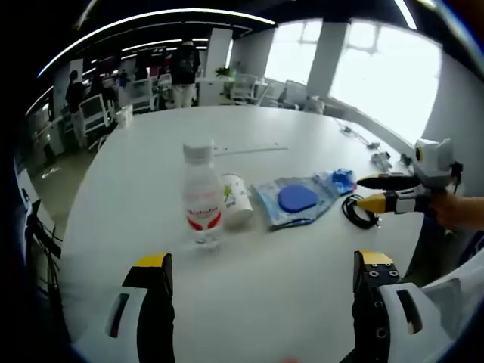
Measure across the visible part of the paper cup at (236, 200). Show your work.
Real size ~ 9.2 cm
Opposite edges: (235, 175), (238, 225)
Apparent size = sqrt((238 - 235)**2 + (225 - 175)**2) = 50 px
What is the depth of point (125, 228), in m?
0.225
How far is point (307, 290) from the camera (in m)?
0.212
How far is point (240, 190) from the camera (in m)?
0.285
